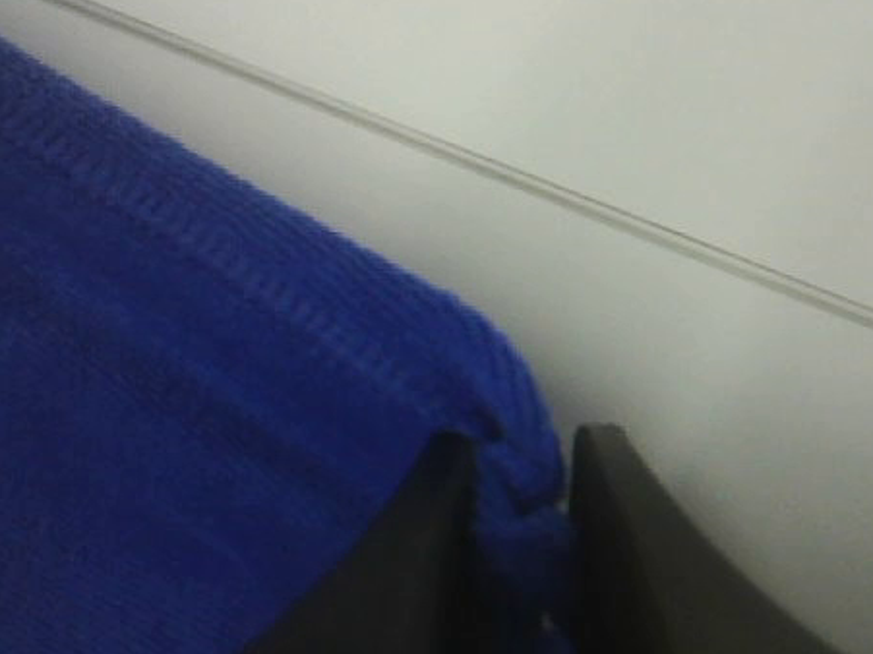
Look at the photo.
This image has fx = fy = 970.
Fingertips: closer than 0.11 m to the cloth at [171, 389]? yes
